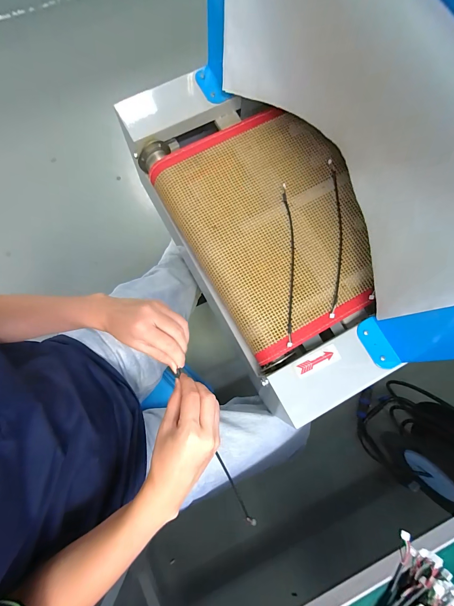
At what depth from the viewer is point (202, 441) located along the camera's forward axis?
0.23 metres

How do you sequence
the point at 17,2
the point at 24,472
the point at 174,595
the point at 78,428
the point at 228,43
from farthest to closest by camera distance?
1. the point at 17,2
2. the point at 174,595
3. the point at 228,43
4. the point at 78,428
5. the point at 24,472

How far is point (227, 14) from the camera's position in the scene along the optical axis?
1.396 ft

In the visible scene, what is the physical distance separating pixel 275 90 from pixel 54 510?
0.65 metres

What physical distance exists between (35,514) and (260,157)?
1.925 feet

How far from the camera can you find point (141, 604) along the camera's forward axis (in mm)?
640

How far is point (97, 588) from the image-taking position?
0.737ft

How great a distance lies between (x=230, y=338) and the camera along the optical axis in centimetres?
104.0

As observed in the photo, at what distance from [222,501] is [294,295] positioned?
3.218 ft

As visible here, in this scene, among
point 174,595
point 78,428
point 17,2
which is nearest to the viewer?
point 78,428

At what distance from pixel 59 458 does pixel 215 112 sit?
604mm

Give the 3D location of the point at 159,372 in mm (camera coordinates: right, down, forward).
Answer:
(-139, 146, 526)

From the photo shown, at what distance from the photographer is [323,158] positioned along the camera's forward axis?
500mm

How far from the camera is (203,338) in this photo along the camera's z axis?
106.8cm

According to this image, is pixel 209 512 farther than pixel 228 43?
Yes

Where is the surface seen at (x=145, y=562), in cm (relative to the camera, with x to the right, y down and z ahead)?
(-25.6, 81.6, 73.7)

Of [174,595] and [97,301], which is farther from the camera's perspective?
[174,595]

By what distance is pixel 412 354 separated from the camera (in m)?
0.37

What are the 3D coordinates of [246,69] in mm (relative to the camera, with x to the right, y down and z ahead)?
(29, -359, 455)

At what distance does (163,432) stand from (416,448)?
0.86m

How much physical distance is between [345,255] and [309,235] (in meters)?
0.07

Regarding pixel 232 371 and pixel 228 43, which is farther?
pixel 232 371

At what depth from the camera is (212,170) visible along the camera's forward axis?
48.7 cm
